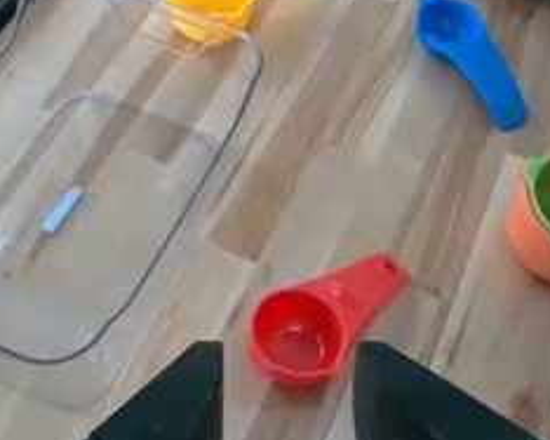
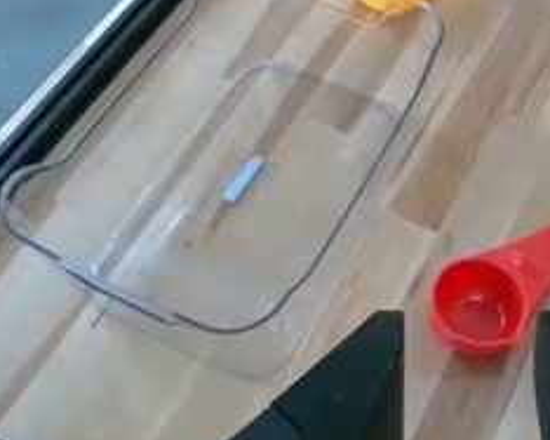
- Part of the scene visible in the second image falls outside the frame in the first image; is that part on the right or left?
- Left
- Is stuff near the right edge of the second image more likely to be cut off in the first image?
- No
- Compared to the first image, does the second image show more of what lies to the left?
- Yes
